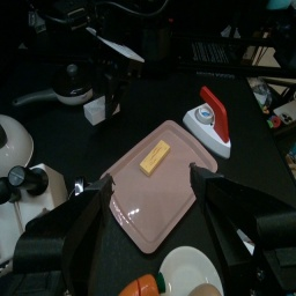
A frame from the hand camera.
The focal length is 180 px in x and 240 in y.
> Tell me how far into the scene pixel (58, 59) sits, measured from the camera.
591 millimetres
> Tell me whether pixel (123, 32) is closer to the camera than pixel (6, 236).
no
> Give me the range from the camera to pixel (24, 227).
224 millimetres
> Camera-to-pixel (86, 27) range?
280 millimetres
